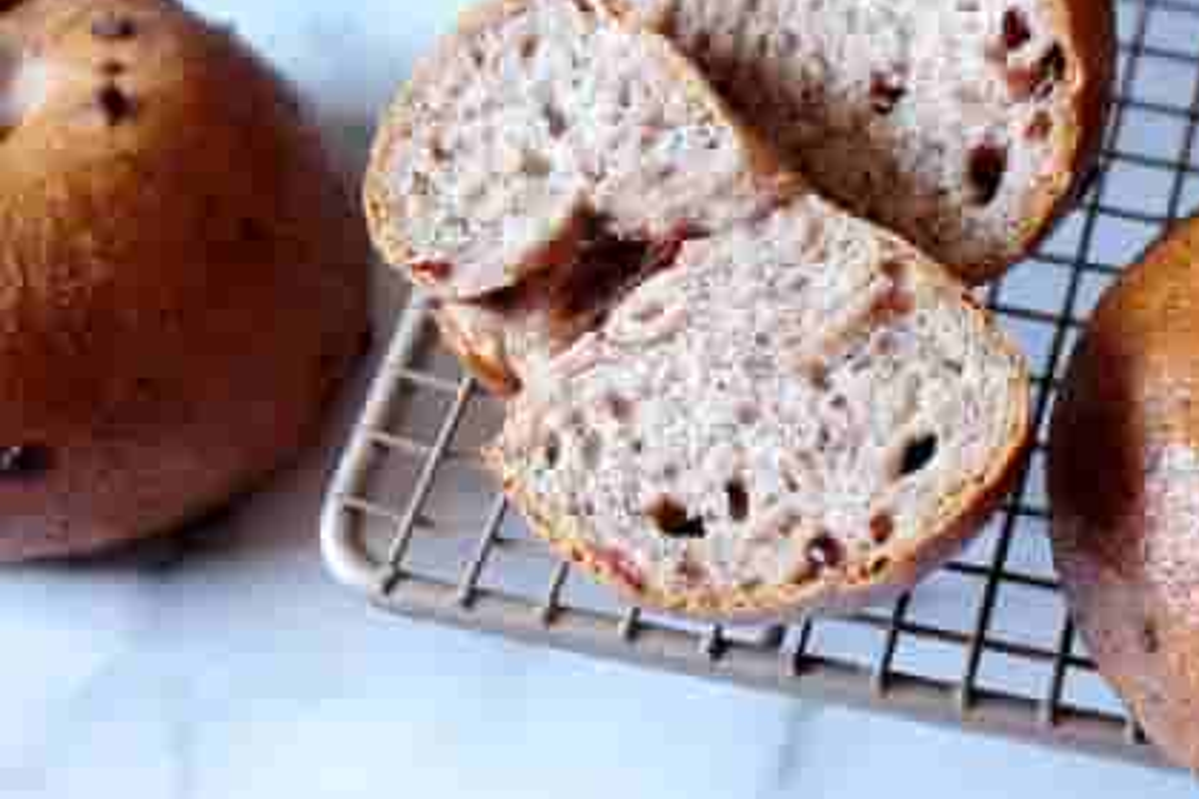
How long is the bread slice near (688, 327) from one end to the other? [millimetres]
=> about 91 mm
